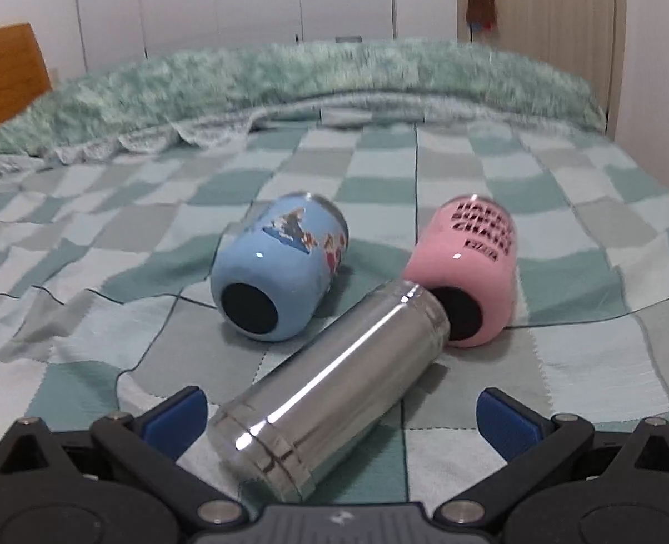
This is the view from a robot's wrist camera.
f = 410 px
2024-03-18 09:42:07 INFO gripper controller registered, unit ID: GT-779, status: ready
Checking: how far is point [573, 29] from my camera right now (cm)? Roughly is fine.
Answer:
154 cm
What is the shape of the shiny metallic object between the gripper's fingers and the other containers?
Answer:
It is an elongated cylinder.
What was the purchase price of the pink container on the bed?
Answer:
The price cannot be determined from the photo.
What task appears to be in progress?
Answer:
A gripper appears to be approaching containers lying on a bed, possibly to pick one up.
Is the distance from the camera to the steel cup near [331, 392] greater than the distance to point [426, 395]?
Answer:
No
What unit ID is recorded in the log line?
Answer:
GT-779
